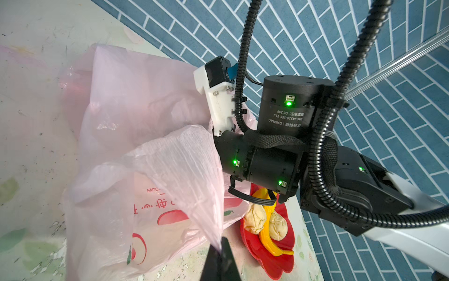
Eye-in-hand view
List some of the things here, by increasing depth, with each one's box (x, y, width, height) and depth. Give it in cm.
- red plate: [240, 183, 55, 97]; 38.5 cm
- yellow banana: [252, 188, 42, 68]; 41.4 cm

